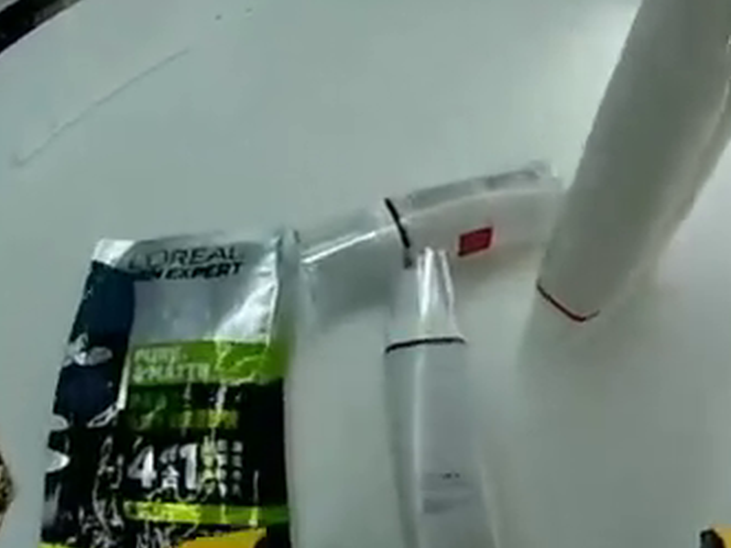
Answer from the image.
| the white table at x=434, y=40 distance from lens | 346 millimetres |
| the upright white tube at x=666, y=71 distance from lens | 74 millimetres |
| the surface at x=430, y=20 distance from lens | 374 millimetres |
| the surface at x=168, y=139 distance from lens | 287 millimetres |
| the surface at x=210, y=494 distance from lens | 150 millimetres |
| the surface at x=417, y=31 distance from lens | 359 millimetres |
